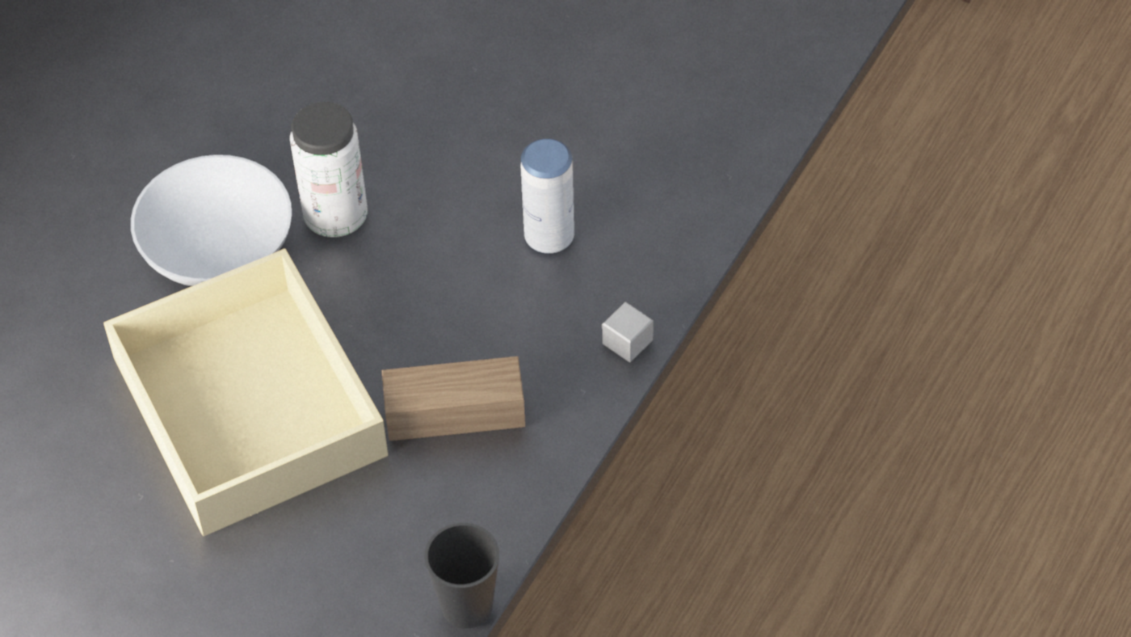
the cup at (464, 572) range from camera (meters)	2.33
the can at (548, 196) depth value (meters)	2.51
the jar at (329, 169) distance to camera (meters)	2.51
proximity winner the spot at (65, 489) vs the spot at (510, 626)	spot at (65, 489)
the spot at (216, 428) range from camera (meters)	2.46
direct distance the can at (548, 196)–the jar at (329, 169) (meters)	0.23
